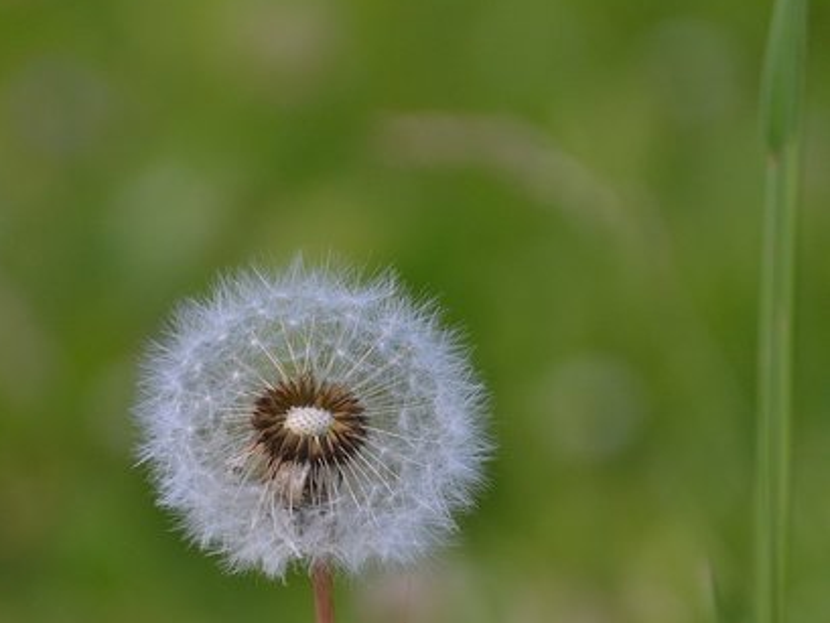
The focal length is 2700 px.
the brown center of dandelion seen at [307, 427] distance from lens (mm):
330
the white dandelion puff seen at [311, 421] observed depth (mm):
330
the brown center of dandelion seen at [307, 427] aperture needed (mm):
14
